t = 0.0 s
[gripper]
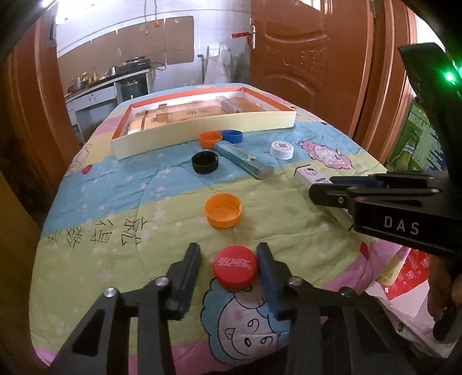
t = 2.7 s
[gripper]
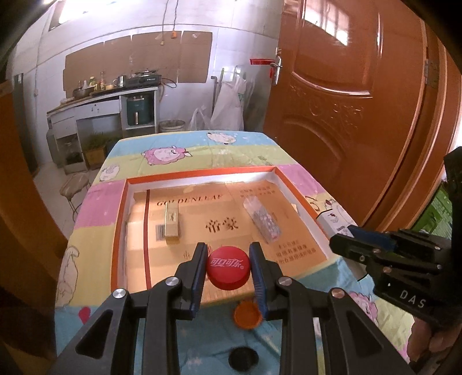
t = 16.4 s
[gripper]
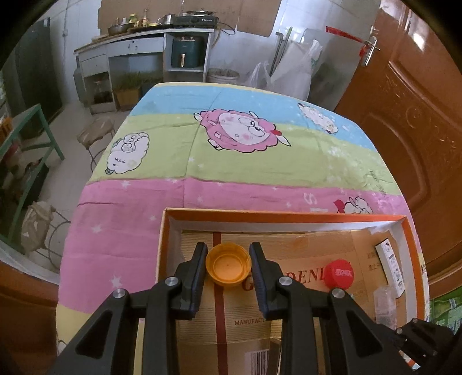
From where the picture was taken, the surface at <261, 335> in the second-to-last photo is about 145 millimetres away.
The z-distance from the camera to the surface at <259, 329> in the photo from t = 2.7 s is 150 millimetres.
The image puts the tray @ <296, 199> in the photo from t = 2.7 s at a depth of 311 millimetres.
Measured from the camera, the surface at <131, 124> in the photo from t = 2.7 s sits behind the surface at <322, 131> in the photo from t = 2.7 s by 757 millimetres.
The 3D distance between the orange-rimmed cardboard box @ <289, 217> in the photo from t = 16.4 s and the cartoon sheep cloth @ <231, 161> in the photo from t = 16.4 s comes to 95 millimetres.
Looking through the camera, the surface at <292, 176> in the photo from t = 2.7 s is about 416 millimetres away.
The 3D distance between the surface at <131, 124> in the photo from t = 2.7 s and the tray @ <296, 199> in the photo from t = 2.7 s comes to 1682 millimetres.
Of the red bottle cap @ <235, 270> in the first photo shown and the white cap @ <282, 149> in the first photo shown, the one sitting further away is the white cap.
